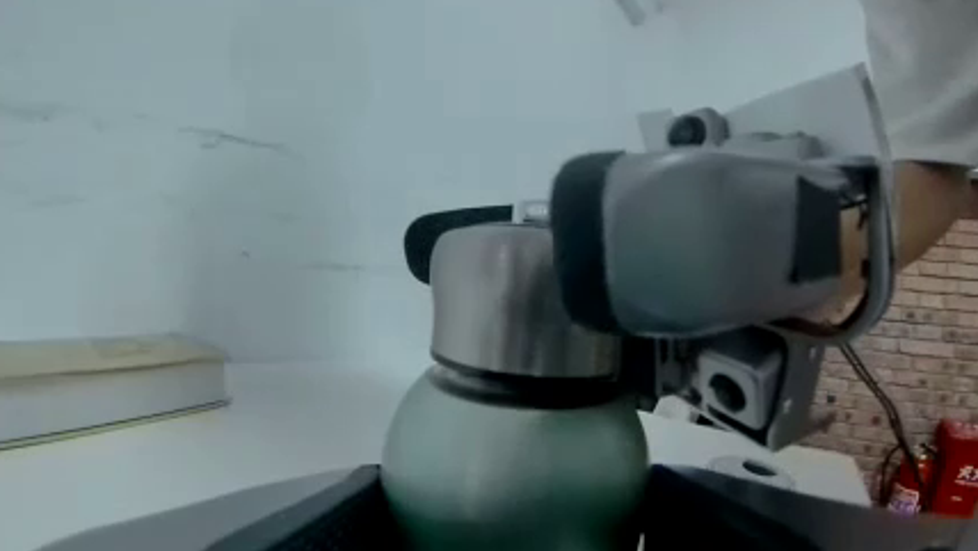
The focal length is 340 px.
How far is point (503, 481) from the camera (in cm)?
7.9
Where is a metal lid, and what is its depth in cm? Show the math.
Position in the image: (503, 318)
Edge pixels: (524, 225), (524, 376)
Apparent size = 376 - 225 = 151 px
True size ≈ 3.8 cm
Distance from the camera = focal length · true size / apparent size = 340 · 3.8 / 151 = 8.6 cm
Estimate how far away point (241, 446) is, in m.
0.200
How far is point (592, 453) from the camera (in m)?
0.084
